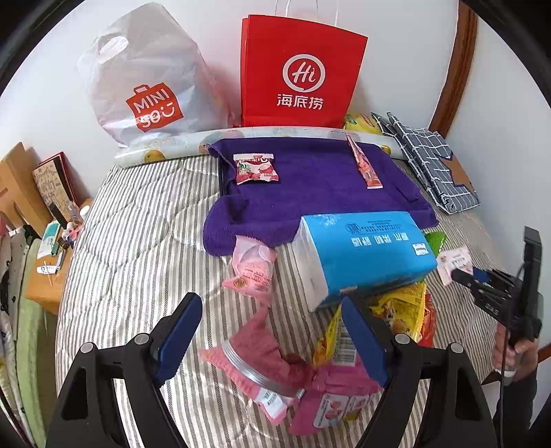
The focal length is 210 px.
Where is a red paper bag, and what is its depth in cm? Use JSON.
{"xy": [299, 67], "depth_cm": 29.6}
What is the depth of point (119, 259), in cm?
22.1
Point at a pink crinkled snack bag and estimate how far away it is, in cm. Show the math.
Location: (253, 260)
Edges: (231, 263), (271, 275)
Size in pixels = √((271 − 231)² + (275 − 263)²) = 42 px
Physical size ≈ 4.3 cm
Depth = focal length × physical size / size in pixels = 210 × 4.3 / 42 = 21.5 cm
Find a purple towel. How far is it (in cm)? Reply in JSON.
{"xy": [320, 179], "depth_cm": 33.5}
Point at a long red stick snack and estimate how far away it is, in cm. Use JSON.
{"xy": [366, 170], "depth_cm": 34.2}
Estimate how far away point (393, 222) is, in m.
0.214
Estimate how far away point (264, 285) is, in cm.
20.1
